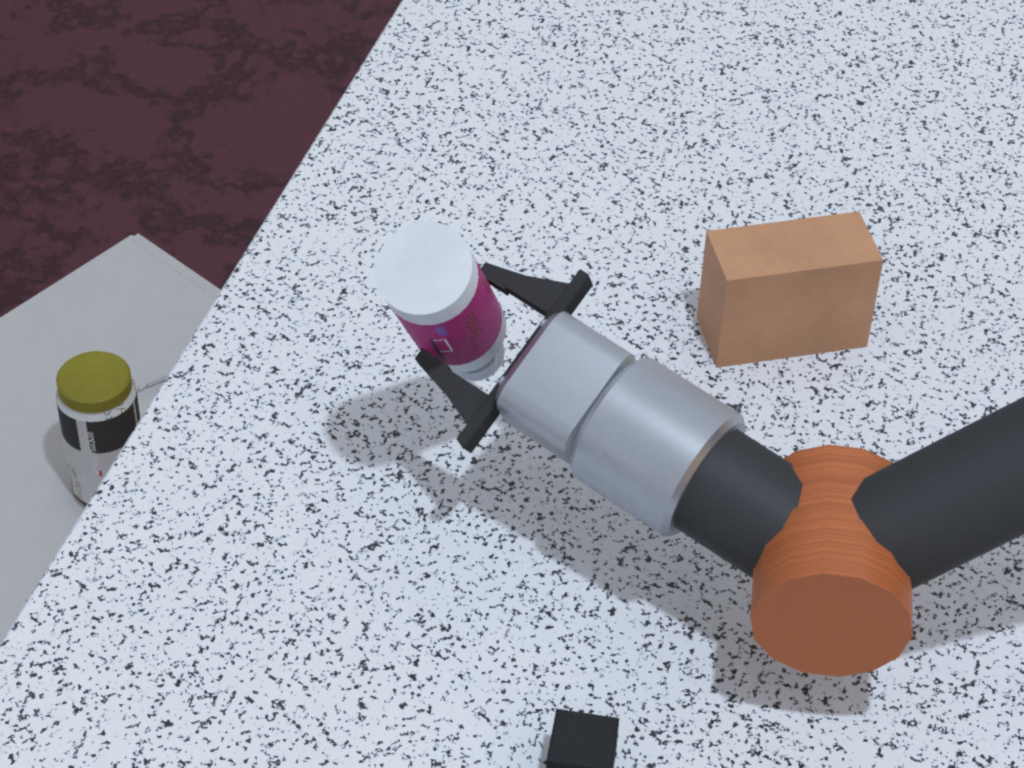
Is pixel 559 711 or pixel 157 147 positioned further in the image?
pixel 157 147

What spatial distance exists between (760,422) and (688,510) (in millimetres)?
178

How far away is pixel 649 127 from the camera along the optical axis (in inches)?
53.41

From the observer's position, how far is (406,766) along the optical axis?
1021 millimetres

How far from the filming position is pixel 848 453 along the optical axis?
101.4 cm

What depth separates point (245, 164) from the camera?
2.792 metres

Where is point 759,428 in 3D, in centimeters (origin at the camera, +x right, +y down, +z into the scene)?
(13.2, 2.4, 117.8)

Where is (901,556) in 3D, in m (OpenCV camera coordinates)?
(0.173, 0.076, 0.981)

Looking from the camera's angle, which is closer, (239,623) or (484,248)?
(239,623)

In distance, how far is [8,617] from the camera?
5.672ft

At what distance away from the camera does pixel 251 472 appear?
3.767 feet

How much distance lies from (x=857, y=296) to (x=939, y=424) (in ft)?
0.267

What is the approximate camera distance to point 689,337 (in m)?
1.227

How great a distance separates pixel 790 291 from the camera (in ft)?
3.872

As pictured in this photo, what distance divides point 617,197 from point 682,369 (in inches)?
5.79

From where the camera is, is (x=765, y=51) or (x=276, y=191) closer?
(x=765, y=51)

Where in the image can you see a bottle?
(443, 298)

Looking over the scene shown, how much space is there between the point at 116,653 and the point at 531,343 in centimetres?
24.9
